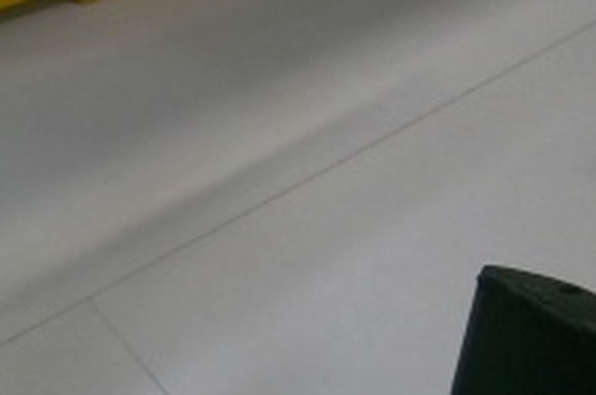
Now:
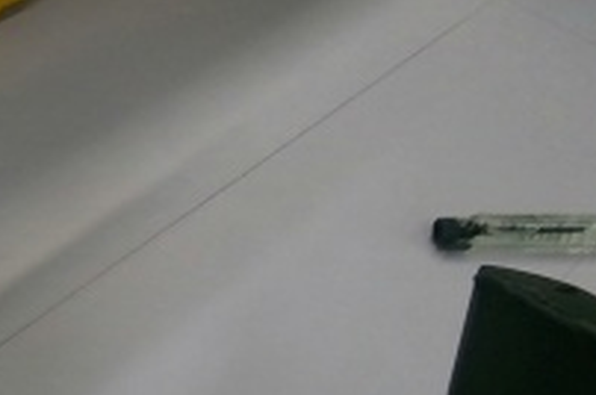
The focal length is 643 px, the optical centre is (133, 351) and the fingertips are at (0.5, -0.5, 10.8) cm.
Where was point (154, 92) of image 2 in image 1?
[350, 33]
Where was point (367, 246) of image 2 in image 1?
[557, 180]
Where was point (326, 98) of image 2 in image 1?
[512, 52]
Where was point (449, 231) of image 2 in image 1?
out of view
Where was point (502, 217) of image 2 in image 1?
out of view
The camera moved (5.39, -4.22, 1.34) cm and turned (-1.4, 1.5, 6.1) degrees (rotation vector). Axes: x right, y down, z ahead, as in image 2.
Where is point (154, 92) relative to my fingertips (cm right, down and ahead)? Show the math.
Match in image 1: (350, 33)
Lens distortion: small
Corrected for the turn = (350, 33) rotated by (1.4, -1.5, -6.1) degrees = (298, -5)
Shift in x = 298 − 154 = 144 px
Pixels from centre = 298 − 133 = 165 px
Depth = (focal length × move right − pixels from centre × move ahead) ÷ shift = (643 × 5.39 − 165 × 1.34) ÷ 144 = (3465.77 − 221.1) ÷ 144 = 3244.67 ÷ 144 = 22.5 cm
Right of the camera = (x − centre x) × depth ÷ focal length = (154 − 133) × 22.5 ÷ 643 = 0.7 cm
Down from the camera = (y − centre y) × depth ÷ focal length = (92 − 351) × 22.5 ÷ 643 = -9.1 cm
From the fingertips = (right, down, depth) − fingertips = (0.7, -9.1, 22.5) − (0.5, -0.5, 10.8) = (0.2, -8.6, 11.7) cm
If I closed now, would that point be between the fingertips? no
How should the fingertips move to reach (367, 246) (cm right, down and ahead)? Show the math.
Match in image 1: (557, 180)
Lens distortion: small
Corrected for the turn = (557, 180) rotated by (1.4, -1.5, -6.1) degrees = (515, 123)
Shift in x = 515 − 367 = 148 px
Pixels from centre = 515 − 133 = 382 px
Depth = (focal length × move right − pixels from centre × move ahead) ÷ shift = (643 × 5.39 − 382 × 1.34) ÷ 148 = (3465.77 − 511.88) ÷ 148 = 2953.89 ÷ 148 = 20.0 cm
Right of the camera = (x − centre x) × depth ÷ focal length = (367 − 133) × 20.0 ÷ 643 = 7.3 cm
Down from the camera = (y − centre y) × depth ÷ focal length = (246 − 351) × 20.0 ÷ 643 = -3.3 cm
From the fingertips = (right, down, depth) − fingertips = (7.3, -3.3, 20.0) − (0.5, -0.5, 10.8) = (6.8, -2.8, 9.2) cm
If I closed now, would that point be between the fingertips? no
